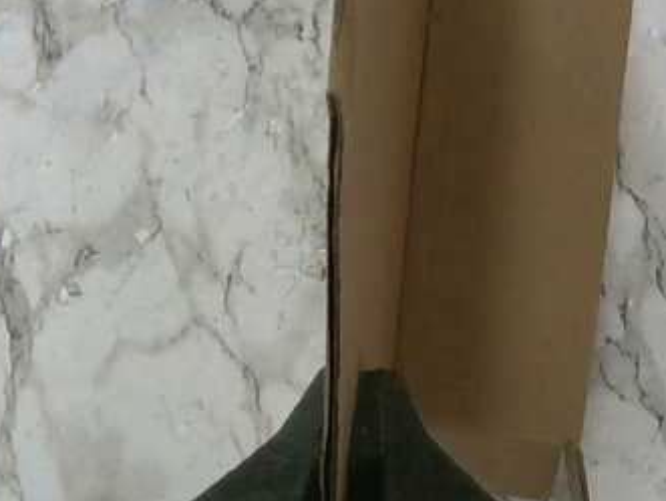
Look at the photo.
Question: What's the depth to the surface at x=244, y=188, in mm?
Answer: 325

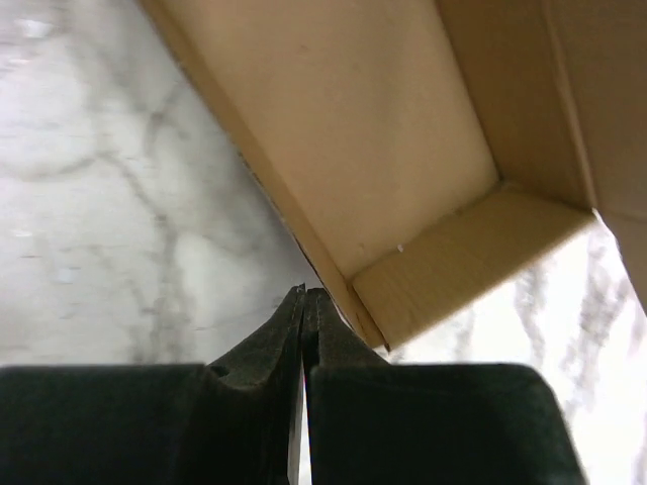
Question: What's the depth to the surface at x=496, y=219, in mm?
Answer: 173

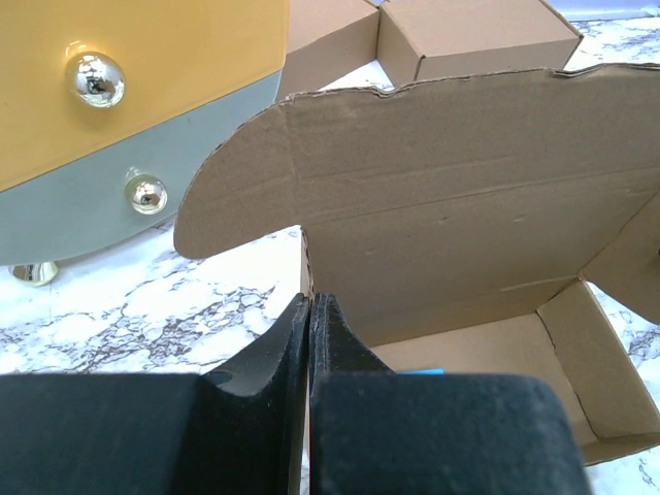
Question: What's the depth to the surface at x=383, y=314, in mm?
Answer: 224

